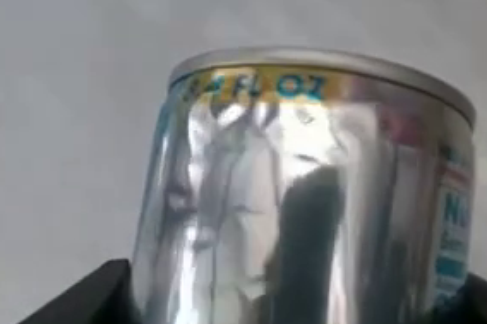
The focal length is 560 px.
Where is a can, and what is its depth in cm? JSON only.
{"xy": [302, 246], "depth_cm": 7.1}
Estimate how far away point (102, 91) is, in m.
0.158
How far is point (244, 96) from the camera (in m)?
0.075
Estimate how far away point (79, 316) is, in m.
0.076
